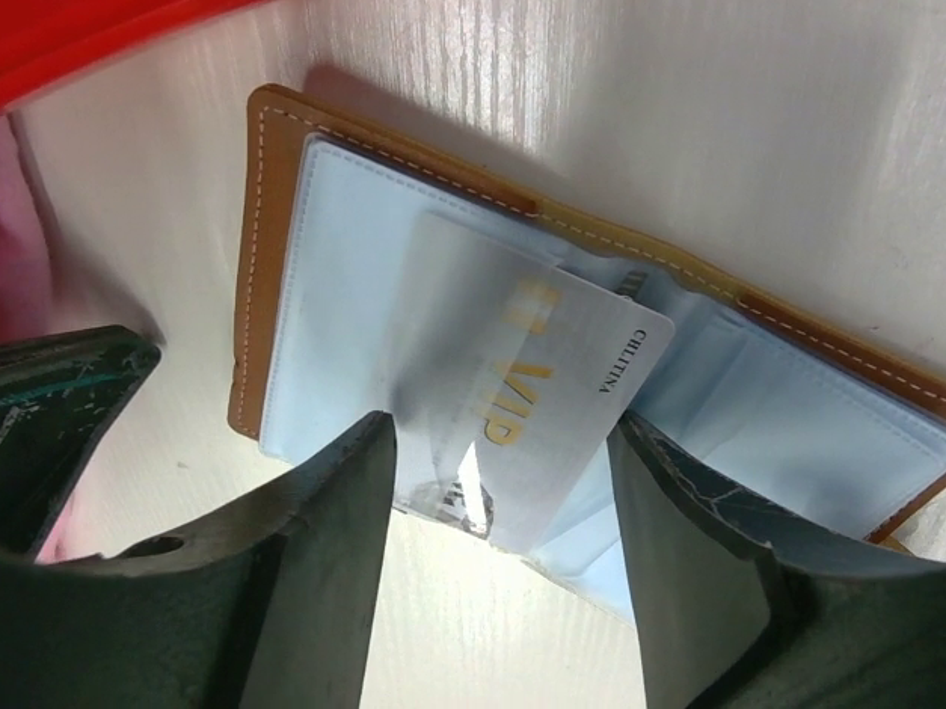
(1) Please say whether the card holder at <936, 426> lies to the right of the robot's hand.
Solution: Yes.
